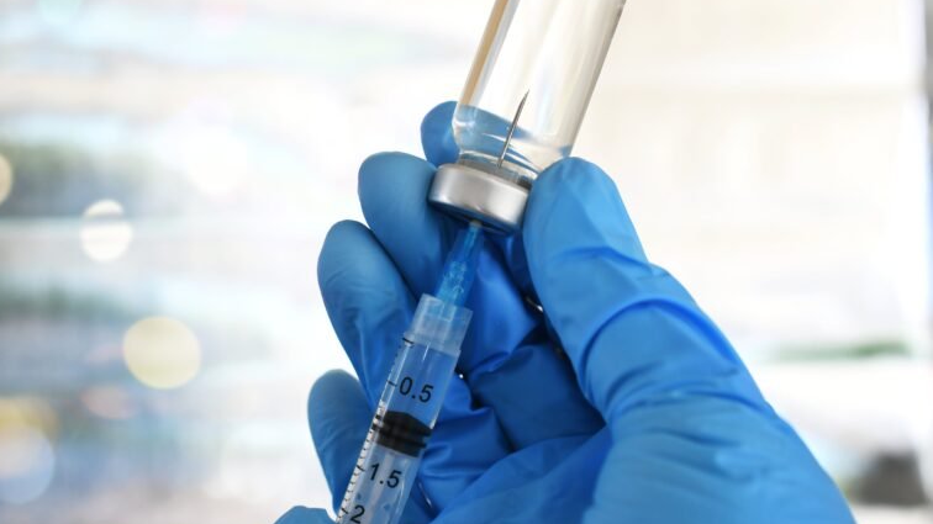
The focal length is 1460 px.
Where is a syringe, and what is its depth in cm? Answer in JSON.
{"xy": [402, 421], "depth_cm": 28.6}
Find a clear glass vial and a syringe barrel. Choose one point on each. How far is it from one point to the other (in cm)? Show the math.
Clear glass vial: at (534, 69), depth ≈ 30.2 cm
Syringe barrel: at (438, 324), depth ≈ 28.5 cm
Gap across the image ≈ 5.6 cm
Depth gap = 30.2 - 28.5 = 1.7 cm
Total distance = √(gap across the image² + depth gap²) = √(5.6² + 1.7²) = 5.9 cm
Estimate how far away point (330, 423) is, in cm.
33.8
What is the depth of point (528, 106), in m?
0.30
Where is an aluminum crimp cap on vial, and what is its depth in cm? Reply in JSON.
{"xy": [479, 196], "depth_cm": 28.0}
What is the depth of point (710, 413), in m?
0.27
